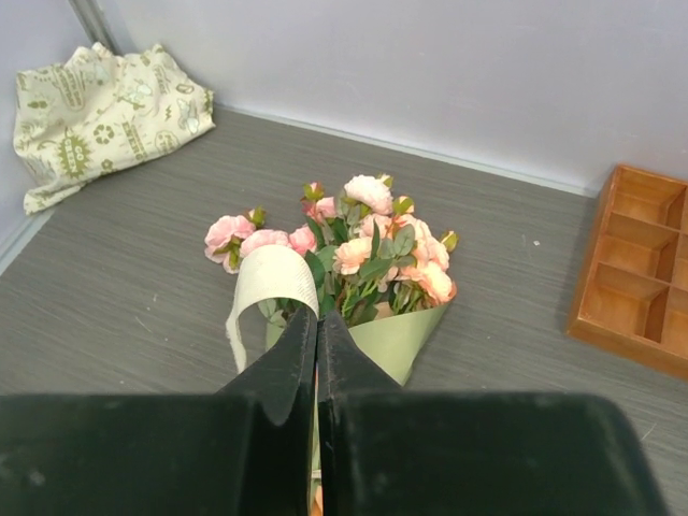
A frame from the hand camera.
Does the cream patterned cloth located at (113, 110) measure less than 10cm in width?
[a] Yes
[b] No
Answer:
[b]
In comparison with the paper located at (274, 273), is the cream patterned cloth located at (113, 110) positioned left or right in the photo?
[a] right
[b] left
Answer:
[b]
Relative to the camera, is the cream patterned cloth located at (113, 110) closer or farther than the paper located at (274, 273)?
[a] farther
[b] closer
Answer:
[a]
